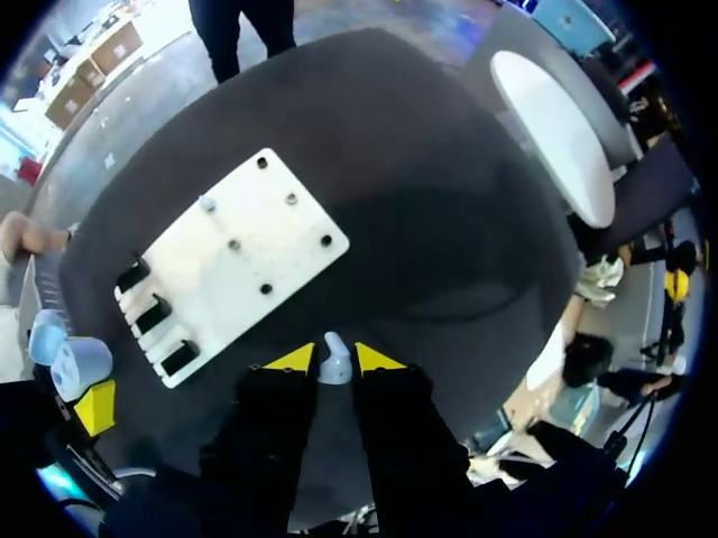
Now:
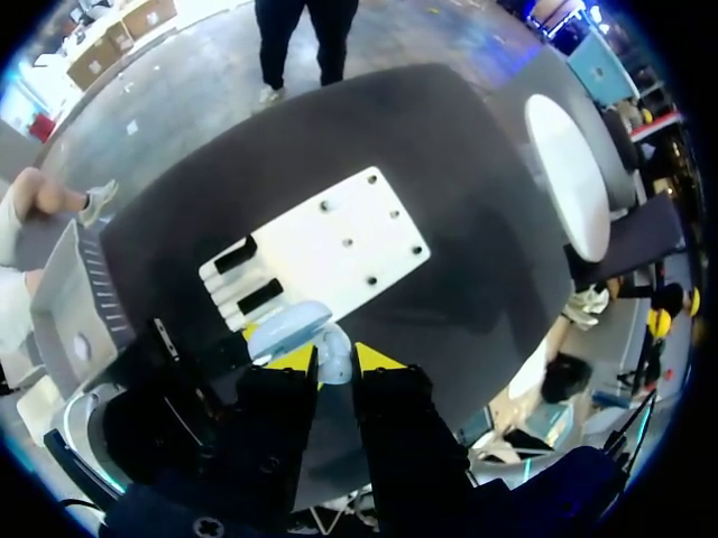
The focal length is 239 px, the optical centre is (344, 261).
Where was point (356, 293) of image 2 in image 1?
[250, 306]
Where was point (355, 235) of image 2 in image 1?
[242, 235]
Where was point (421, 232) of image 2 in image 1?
[332, 216]
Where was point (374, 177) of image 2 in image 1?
[262, 160]
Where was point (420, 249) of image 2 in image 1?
[329, 239]
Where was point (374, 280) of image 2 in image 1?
[268, 288]
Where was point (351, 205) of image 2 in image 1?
[239, 199]
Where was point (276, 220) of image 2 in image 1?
[168, 229]
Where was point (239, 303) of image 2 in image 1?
[137, 322]
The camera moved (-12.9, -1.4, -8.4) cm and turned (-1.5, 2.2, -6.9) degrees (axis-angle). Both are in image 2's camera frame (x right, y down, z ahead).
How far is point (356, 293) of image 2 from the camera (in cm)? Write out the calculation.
Match in image 1: (250, 306)
Lens distortion: too large to triangulate
Estimated depth ≈ 31.6 cm
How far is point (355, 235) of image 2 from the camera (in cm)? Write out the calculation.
Match in image 1: (242, 235)
Lens distortion: too large to triangulate
Estimated depth ≈ 32.0 cm
